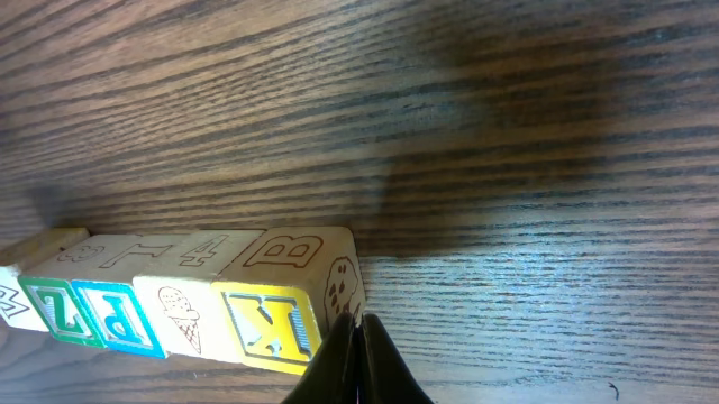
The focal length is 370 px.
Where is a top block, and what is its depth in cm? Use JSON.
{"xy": [288, 285], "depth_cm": 8.5}
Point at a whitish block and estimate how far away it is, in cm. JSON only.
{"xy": [173, 291], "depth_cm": 9.9}
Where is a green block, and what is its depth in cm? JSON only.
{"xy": [48, 292], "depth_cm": 12.4}
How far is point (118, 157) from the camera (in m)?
0.13
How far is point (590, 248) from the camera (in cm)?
8.8
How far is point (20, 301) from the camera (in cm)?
13.5
